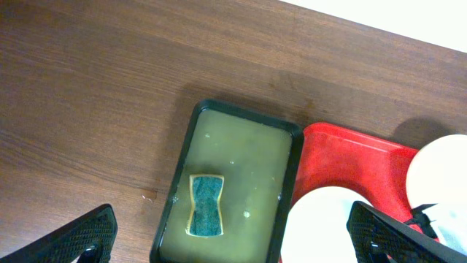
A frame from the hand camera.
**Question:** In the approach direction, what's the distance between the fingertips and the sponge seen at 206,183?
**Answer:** around 228 mm

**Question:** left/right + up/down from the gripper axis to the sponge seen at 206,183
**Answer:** left 43 mm and down 164 mm

